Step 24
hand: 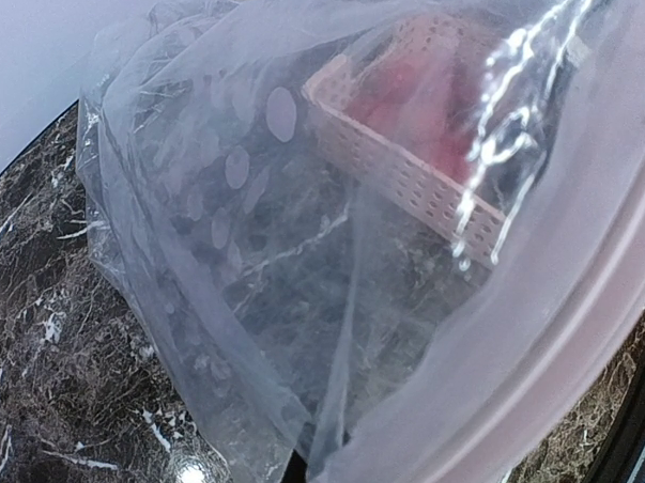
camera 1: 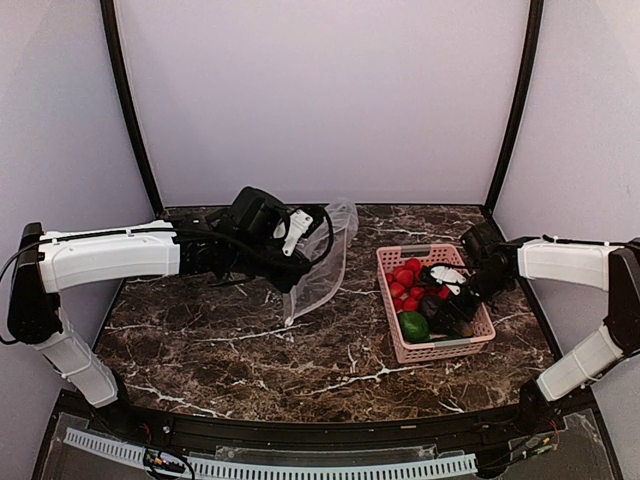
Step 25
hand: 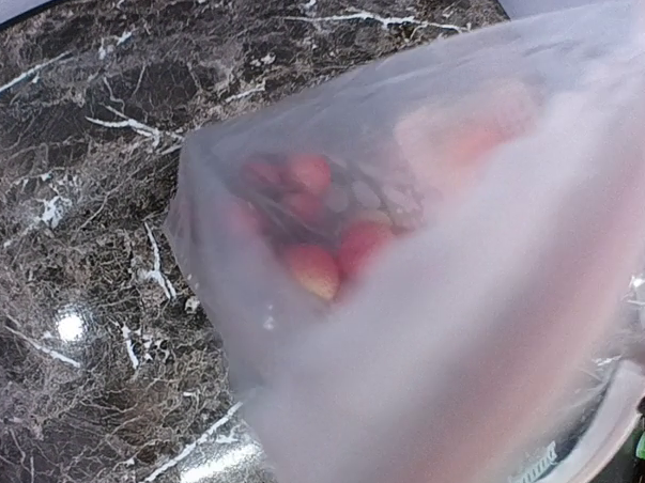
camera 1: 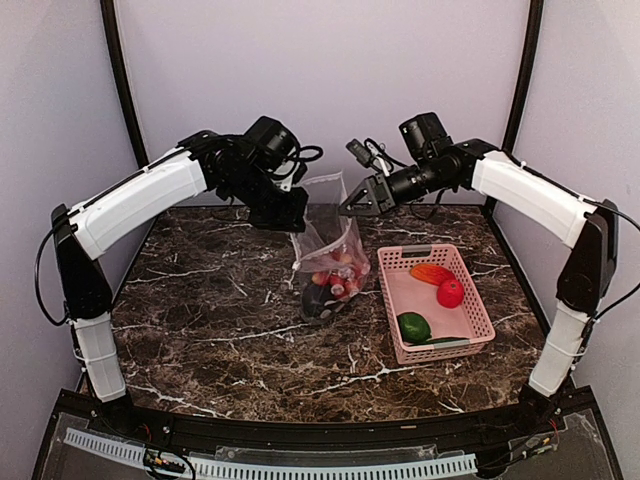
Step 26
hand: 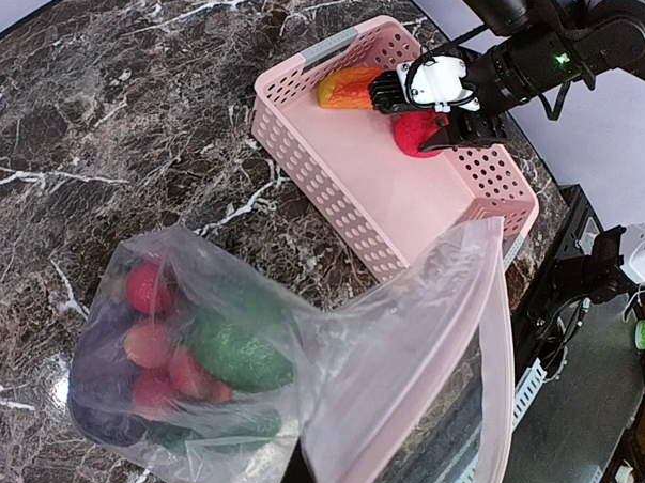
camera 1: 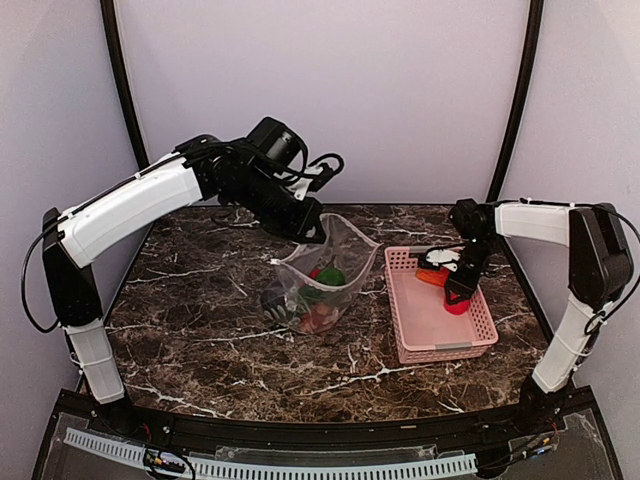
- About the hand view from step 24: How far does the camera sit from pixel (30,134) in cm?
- 37.3 cm.
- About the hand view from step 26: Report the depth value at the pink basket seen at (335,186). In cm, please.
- 31.0 cm.
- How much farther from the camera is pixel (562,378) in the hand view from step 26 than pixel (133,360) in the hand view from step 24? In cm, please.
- 20.6 cm.
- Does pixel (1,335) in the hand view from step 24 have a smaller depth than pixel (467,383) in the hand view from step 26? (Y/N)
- Y.
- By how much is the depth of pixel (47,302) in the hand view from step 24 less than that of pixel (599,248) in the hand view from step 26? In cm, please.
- 11.5 cm.
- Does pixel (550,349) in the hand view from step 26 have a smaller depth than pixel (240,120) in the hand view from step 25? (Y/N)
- N.
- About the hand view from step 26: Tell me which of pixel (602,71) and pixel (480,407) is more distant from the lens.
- Pixel (480,407).
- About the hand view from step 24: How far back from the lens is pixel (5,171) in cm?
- 34.7 cm.
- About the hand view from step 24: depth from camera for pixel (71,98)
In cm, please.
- 39.7 cm.
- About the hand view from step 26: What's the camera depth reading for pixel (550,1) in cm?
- 18.8 cm.
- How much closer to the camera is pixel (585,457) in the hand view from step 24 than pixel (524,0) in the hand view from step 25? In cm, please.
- 26.0 cm.
